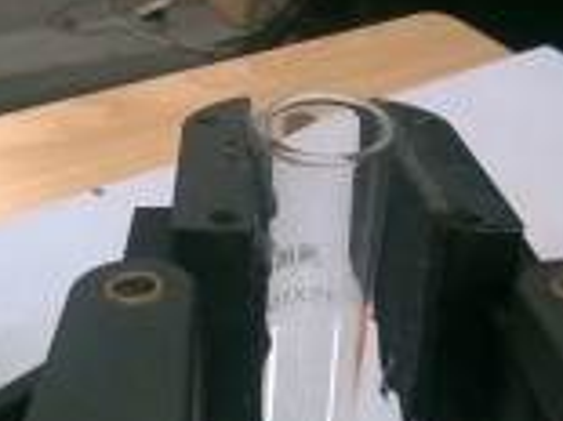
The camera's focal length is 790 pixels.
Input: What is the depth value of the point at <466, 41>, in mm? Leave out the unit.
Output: 643
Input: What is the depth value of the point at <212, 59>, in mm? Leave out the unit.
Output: 1851
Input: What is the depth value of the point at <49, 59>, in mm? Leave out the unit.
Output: 1730
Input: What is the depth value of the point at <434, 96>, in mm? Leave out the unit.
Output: 522
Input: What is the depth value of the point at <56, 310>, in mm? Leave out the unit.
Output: 321
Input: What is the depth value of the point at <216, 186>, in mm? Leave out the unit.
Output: 88
